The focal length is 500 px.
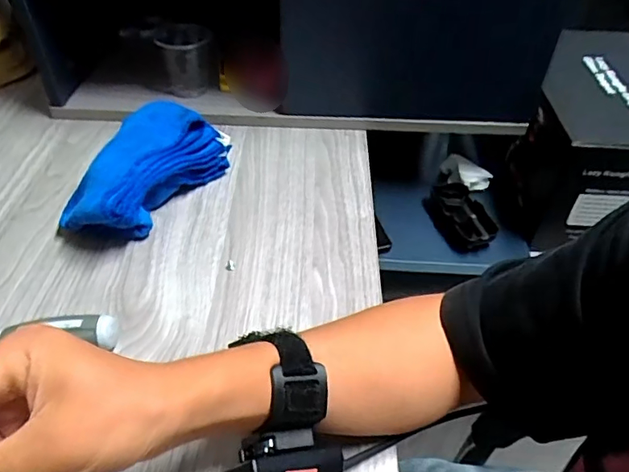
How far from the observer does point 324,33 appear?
63.3 cm

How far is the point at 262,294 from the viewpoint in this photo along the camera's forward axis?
0.443m

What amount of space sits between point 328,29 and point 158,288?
0.388 metres

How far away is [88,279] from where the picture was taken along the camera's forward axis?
0.452 meters

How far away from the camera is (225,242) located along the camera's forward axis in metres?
0.488

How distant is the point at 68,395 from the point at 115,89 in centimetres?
54.2

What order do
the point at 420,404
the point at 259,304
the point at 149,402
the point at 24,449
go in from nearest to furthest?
the point at 24,449 < the point at 149,402 < the point at 420,404 < the point at 259,304

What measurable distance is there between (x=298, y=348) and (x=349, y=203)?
26.0 centimetres

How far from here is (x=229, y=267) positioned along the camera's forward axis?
1.530 ft

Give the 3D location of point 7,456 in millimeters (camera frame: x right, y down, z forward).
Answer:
(-122, 88, 201)

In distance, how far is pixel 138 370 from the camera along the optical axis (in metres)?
0.248

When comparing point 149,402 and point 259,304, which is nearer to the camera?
point 149,402

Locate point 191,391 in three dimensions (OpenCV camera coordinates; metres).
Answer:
(-0.061, 0.077, 0.251)

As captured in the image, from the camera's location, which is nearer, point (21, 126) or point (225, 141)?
point (225, 141)

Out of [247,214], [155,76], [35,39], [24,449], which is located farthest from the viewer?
[155,76]

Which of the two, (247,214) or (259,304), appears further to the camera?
(247,214)

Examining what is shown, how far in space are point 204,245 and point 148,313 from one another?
0.089m

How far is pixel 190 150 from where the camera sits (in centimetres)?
51.8

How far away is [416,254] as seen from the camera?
623 mm

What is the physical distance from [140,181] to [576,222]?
19.74 inches

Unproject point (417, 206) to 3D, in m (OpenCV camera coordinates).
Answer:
(0.139, -0.040, 0.678)

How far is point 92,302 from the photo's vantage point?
1.431 ft

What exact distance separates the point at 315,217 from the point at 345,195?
4.8cm
